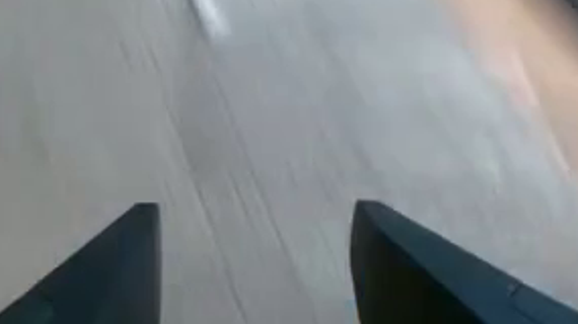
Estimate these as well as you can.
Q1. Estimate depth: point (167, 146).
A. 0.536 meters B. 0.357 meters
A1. B

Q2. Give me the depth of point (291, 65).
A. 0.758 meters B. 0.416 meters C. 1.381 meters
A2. B

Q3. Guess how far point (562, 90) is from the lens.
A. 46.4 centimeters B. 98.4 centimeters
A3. A

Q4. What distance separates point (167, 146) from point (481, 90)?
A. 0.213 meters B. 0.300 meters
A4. A

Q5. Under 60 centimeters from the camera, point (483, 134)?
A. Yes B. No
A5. A

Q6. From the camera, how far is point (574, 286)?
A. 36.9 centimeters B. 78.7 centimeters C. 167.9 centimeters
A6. A

